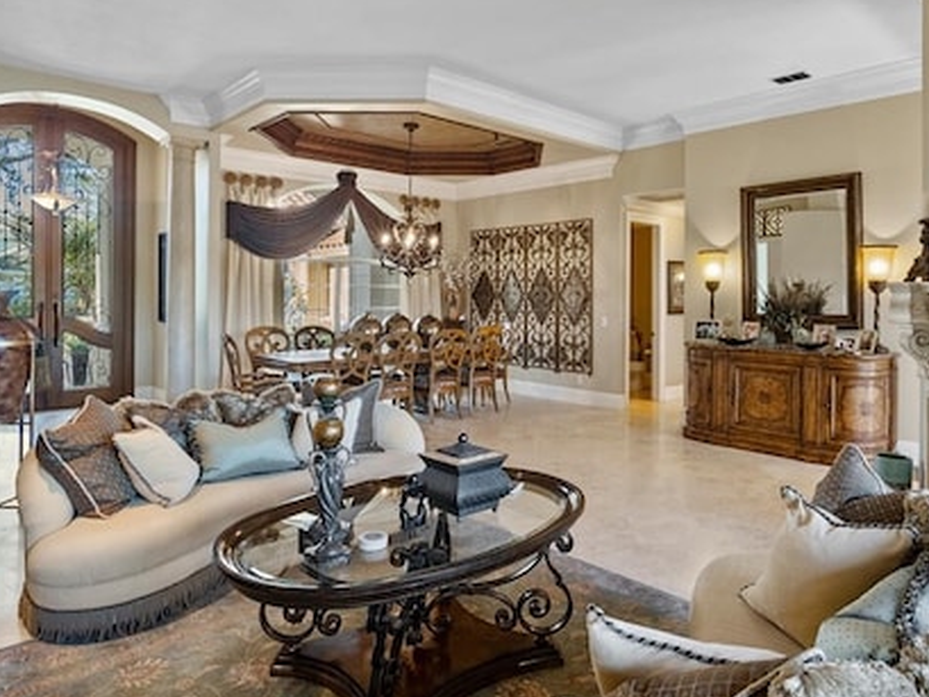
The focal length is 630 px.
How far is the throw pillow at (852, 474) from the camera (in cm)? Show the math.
Edges: (812, 503), (882, 478)
True size ≈ 23.6 cm
Size in the image = √((882 − 812)² + (503 − 478)²) = 74 px
Depth = focal length × true size / size in the image = 630 × 23.6 / 74 = 200.9 cm
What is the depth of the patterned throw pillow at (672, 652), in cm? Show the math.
Edges: (586, 608), (784, 658)
True size ≈ 35.0 cm
Size in the image = √((784 − 586)² + (658 − 608)²) = 204 px
Depth = focal length × true size / size in the image = 630 × 35.0 / 204 = 108.1 cm
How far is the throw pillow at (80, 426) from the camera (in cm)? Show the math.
Edges: (38, 447), (125, 408)
True size ≈ 43.8 cm
Size in the image = √((125 − 38)² + (447 − 408)²) = 95 px
Depth = focal length × true size / size in the image = 630 × 43.8 / 95 = 290.5 cm
